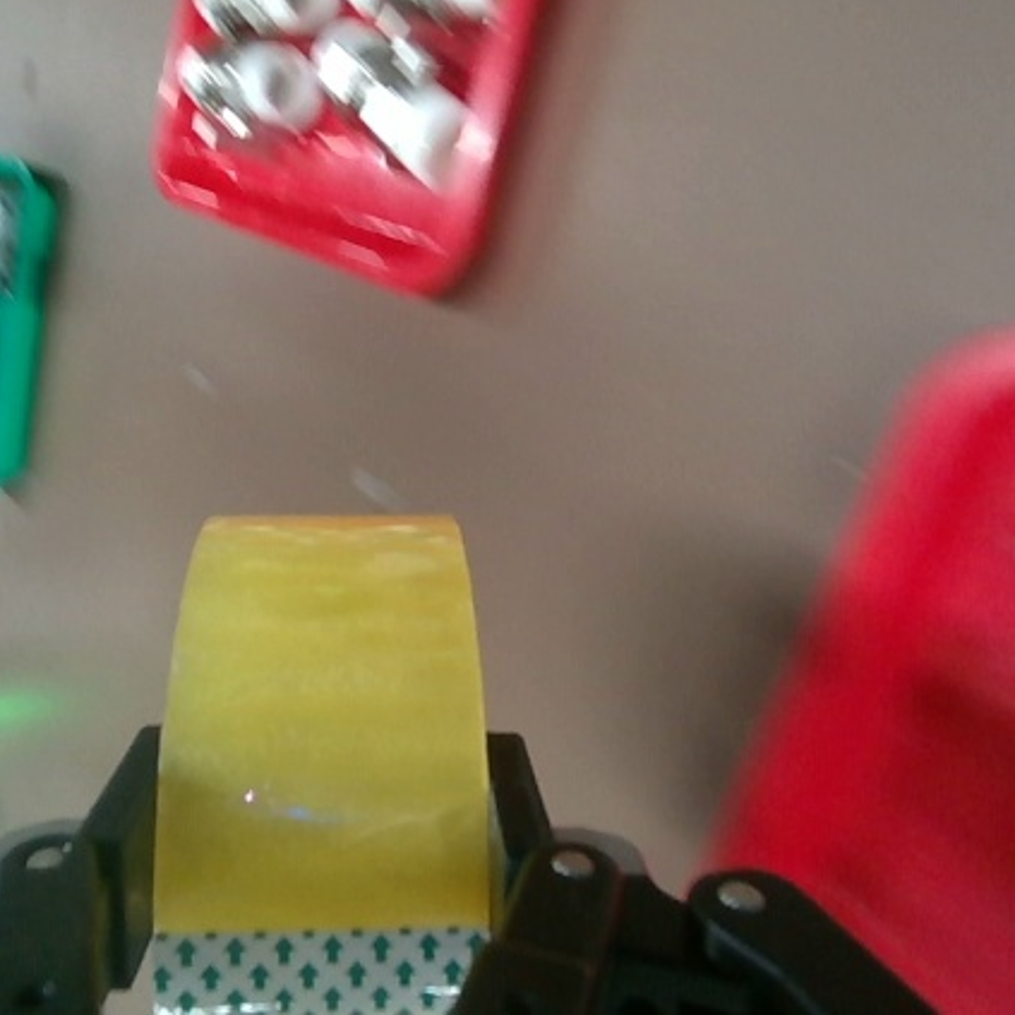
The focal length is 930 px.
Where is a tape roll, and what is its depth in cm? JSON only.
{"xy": [322, 757], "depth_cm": 13.4}
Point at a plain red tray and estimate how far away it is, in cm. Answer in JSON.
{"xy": [951, 781], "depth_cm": 29.5}
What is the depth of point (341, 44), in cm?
46.2
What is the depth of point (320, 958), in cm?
13.3
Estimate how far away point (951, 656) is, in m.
0.295
